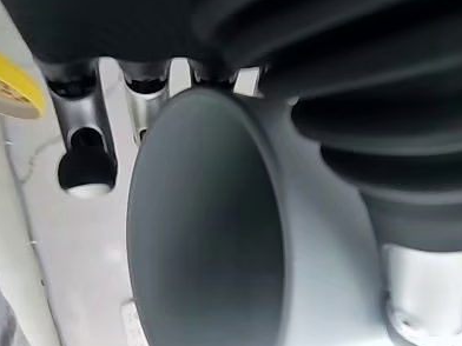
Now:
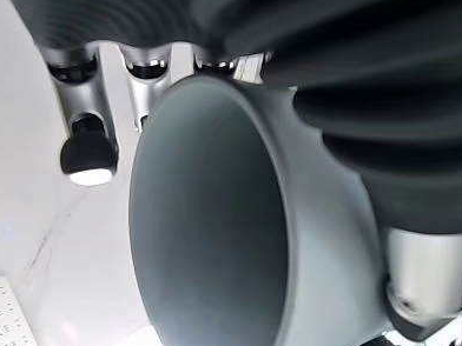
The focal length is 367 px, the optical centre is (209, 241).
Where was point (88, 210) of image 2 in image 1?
hidden
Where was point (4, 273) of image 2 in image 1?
hidden
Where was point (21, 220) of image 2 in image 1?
hidden
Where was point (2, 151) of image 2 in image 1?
hidden
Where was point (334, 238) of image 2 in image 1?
moved
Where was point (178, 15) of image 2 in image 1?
on the gripper
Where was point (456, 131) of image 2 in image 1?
on the gripper
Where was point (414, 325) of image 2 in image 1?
on the gripper
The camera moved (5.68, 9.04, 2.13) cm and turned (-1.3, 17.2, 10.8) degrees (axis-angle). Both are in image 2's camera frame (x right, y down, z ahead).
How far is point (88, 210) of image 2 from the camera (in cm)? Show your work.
Match in image 1: hidden, so can't triangulate
Depth: about 84.0 cm
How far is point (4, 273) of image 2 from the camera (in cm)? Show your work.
Match in image 1: hidden, so can't triangulate
Depth: about 72.5 cm
